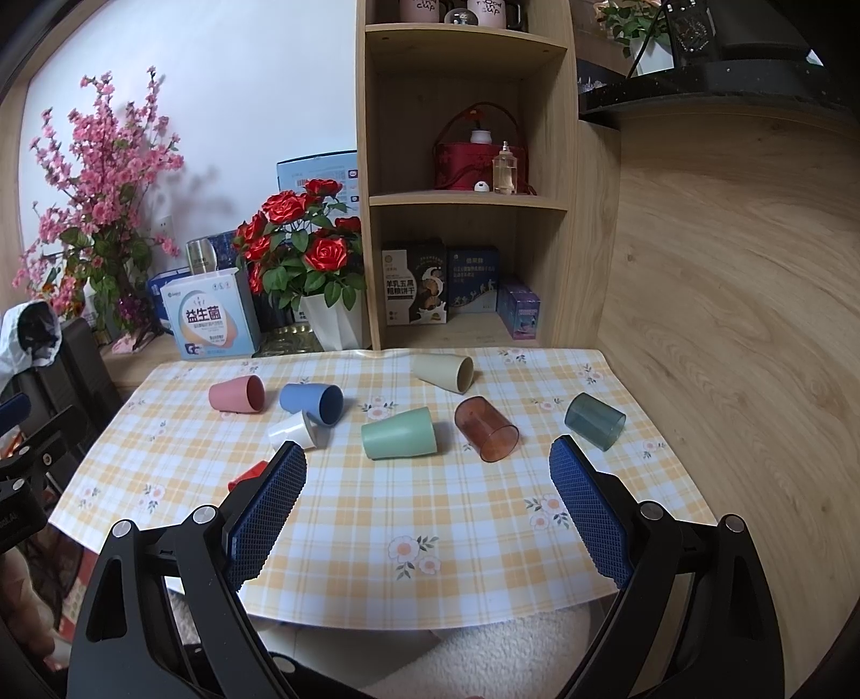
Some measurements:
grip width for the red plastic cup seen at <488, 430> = 0.06m
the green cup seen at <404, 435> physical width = 0.06m
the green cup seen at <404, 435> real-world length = 0.10m
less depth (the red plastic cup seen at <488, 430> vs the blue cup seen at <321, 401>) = The red plastic cup
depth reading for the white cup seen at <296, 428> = 0.47m
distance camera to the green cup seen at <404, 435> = 0.46m
